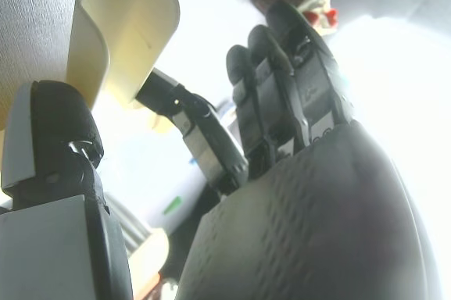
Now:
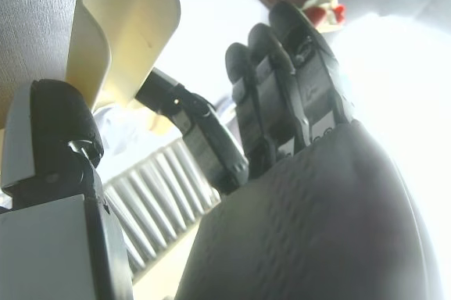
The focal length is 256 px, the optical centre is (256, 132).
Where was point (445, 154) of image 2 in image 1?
[443, 153]
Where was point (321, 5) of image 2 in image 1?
[313, 9]
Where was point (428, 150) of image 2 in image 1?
[426, 149]
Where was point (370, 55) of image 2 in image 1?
[366, 57]
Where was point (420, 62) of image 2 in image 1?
[414, 62]
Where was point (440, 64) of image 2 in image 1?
[434, 64]
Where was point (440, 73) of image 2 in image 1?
[435, 72]
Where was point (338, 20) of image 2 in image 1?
[331, 24]
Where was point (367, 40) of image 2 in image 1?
[362, 42]
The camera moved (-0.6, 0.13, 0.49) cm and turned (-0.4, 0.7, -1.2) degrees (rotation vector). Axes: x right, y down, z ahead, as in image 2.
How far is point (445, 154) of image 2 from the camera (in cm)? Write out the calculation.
In image 1: (443, 153)
Lens distortion: small
Without the rotation = (443, 153) rotated by (0.4, -0.7, 1.2) degrees = (438, 155)
Shift in x = 438 - 445 = -7 px, too small to triangulate
Depth ≈ 31.1 cm
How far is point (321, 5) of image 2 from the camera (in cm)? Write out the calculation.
In image 1: (313, 9)
Lens distortion: small
Without the rotation = (313, 9) rotated by (0.4, -0.7, 1.2) degrees = (312, 8)
Shift in x = 312 - 321 = -9 px, too small to triangulate
Depth ≈ 22.2 cm
